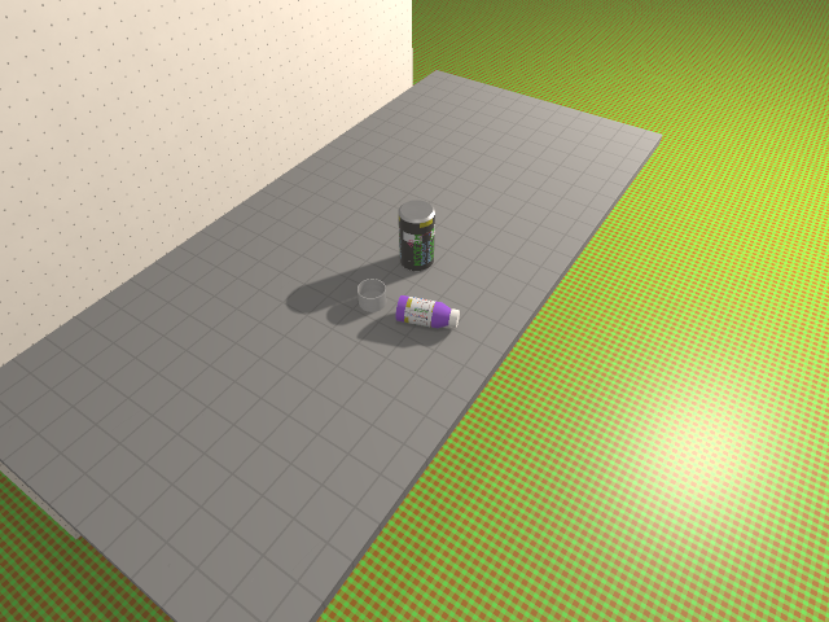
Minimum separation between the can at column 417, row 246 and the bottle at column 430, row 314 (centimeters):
9 cm
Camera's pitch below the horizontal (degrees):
47 degrees
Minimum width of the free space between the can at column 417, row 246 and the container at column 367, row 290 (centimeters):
8 cm
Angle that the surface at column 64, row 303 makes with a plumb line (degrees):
0 degrees
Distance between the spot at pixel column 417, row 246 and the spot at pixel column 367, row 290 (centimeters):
12 cm
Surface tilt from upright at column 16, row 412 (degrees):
90 degrees
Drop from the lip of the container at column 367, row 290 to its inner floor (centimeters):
3 cm
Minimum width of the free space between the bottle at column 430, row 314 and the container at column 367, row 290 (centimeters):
3 cm
